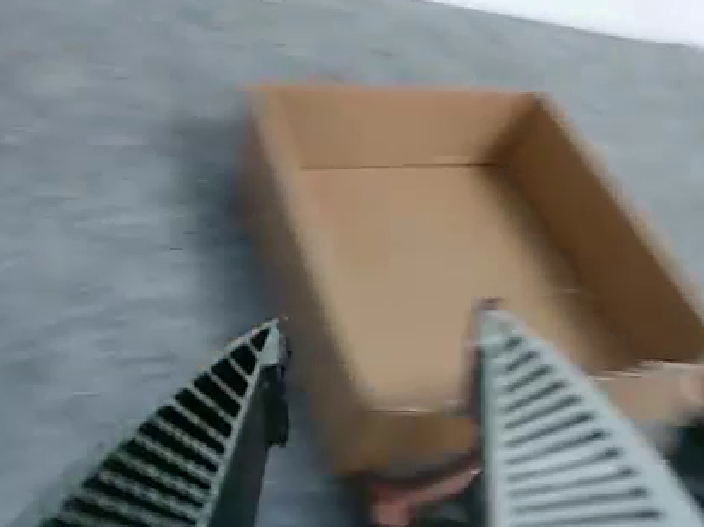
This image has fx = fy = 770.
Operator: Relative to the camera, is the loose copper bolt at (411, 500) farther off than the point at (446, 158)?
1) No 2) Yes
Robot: 1) No
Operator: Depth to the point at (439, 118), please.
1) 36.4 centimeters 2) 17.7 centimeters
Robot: 1) 36.4 centimeters
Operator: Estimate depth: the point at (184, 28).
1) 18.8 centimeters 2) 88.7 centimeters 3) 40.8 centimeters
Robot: 3) 40.8 centimeters
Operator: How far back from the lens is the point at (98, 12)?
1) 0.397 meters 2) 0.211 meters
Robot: 1) 0.397 meters
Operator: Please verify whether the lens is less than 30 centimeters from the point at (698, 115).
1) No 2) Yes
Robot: 1) No
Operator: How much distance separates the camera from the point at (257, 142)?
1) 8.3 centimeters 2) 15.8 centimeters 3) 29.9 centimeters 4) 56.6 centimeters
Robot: 3) 29.9 centimeters
